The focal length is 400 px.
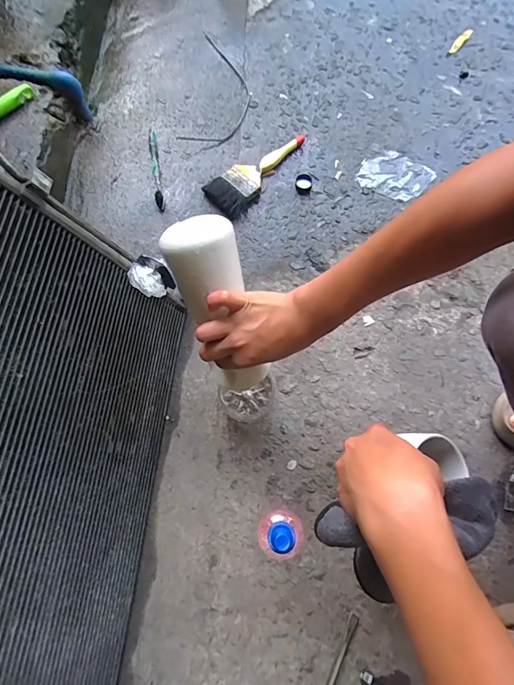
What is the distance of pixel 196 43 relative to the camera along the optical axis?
0.813 m

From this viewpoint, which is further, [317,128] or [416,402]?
[317,128]

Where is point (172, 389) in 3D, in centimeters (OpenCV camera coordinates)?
(-12.7, 7.1, 59.7)

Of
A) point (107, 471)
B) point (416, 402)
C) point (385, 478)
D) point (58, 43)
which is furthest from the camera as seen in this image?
point (58, 43)

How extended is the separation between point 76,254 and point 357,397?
0.420 m

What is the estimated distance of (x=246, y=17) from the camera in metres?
0.837

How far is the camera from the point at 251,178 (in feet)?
2.283

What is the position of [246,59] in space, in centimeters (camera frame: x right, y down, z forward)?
(-2.1, -56.4, 79.2)

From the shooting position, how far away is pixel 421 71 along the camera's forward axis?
78.6cm

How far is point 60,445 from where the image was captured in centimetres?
42.2

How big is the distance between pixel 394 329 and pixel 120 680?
1.958 feet

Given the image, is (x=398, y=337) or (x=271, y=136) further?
(x=271, y=136)

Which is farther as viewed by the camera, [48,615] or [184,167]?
[184,167]

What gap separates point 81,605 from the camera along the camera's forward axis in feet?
1.454

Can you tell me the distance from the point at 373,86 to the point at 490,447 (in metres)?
0.680

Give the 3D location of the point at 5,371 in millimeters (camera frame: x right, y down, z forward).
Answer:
(-233, 26, 368)

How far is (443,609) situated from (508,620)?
0.382m

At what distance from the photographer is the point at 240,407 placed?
580mm

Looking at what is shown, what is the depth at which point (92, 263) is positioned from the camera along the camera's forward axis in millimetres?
464

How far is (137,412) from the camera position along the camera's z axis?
20.90 inches

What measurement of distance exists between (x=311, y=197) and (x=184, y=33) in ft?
1.564

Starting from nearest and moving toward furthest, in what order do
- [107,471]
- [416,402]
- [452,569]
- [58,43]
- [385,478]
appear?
[452,569], [385,478], [107,471], [416,402], [58,43]

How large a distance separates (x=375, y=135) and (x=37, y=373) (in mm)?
688
